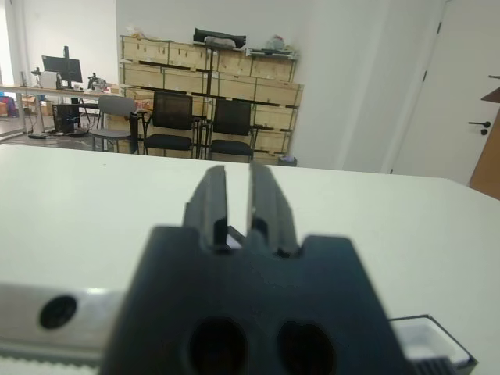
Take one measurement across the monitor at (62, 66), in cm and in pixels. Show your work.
True span ≈ 24.6 cm
Edge pixels: (61, 77), (63, 58)
Span in the image = √((63 − 61)² + (77 − 58)²) = 19 px
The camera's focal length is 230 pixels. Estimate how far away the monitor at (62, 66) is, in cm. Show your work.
Distance from the camera = focal length × true span / span in the image = 230 × 24.6 / 19 = 297.8 cm
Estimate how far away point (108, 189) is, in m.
0.41
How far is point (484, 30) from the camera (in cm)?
179.1
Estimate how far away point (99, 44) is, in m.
3.43
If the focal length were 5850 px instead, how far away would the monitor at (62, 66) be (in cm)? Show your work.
Distance from the camera = focal length × true span / span in the image = 5850 × 24.6 / 19 = 7574.2 cm
